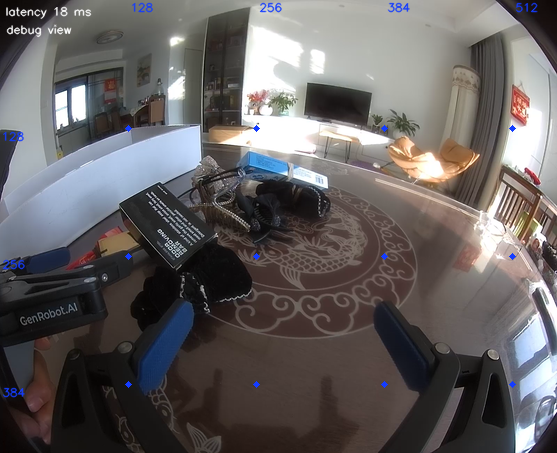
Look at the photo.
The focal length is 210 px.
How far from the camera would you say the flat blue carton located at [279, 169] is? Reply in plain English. The flat blue carton located at [279, 169] is at a depth of 0.28 metres.
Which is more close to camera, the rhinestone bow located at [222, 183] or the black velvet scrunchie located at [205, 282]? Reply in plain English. Comparing the rhinestone bow located at [222, 183] and the black velvet scrunchie located at [205, 282], the smaller distance from the camera belongs to the black velvet scrunchie.
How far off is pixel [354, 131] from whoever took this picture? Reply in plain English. Pixel [354, 131] lies at roughly 2.46 metres from the camera.
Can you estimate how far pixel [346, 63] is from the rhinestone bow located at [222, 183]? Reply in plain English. In the real scene, the rhinestone bow located at [222, 183] and pixel [346, 63] are separated by 3.12 metres, point to point.
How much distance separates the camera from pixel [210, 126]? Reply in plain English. In this image, the depth of pixel [210, 126] is roughly 3.18 metres.
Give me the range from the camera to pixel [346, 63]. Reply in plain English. The z-distance from the camera to pixel [346, 63] is 2.09 metres.
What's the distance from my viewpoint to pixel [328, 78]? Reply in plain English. In camera coordinates, pixel [328, 78] has a depth of 2.31 metres.
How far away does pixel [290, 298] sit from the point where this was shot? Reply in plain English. Looking through the camera, pixel [290, 298] is about 0.19 metres away.
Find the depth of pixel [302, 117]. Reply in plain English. Pixel [302, 117] sits 2.72 metres from the camera.
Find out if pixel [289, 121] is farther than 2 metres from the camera yes
